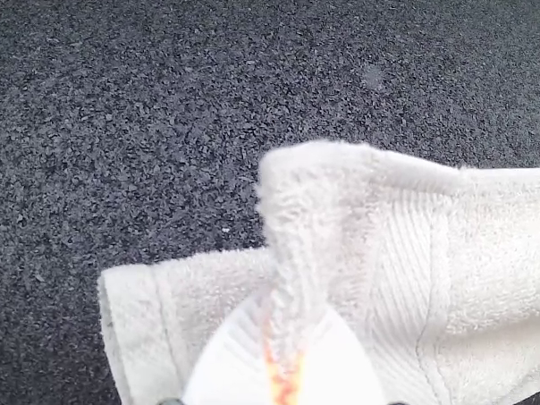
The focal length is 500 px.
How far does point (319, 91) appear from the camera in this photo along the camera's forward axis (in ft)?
0.675

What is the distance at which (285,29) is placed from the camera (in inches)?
8.34

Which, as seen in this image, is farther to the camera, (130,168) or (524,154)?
(524,154)

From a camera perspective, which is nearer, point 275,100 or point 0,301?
point 0,301

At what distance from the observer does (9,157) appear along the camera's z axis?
0.521ft

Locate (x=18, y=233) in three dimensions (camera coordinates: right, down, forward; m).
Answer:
(-0.089, 0.010, 0.152)

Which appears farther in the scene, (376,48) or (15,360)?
(376,48)

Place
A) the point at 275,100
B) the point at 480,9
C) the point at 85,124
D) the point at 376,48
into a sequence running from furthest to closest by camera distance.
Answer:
1. the point at 480,9
2. the point at 376,48
3. the point at 275,100
4. the point at 85,124

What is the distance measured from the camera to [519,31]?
27.5cm

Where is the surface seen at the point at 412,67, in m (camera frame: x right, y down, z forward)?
(0.070, -0.068, 0.228)

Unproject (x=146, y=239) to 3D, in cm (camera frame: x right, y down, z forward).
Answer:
(-4.3, 1.2, 16.5)

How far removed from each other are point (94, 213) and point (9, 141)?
4.7 centimetres

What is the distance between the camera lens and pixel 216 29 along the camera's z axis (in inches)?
7.93

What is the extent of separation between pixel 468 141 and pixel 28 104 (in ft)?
0.658

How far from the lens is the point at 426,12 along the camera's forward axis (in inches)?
9.71

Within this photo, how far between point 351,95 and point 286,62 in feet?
0.106

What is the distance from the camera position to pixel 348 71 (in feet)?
0.703

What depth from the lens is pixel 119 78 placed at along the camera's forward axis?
0.181 meters

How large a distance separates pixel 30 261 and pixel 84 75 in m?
0.076

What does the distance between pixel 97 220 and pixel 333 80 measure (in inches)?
4.57

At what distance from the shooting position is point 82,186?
0.164m

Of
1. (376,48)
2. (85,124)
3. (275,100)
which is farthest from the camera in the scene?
(376,48)

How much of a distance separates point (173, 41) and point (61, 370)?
13.7cm
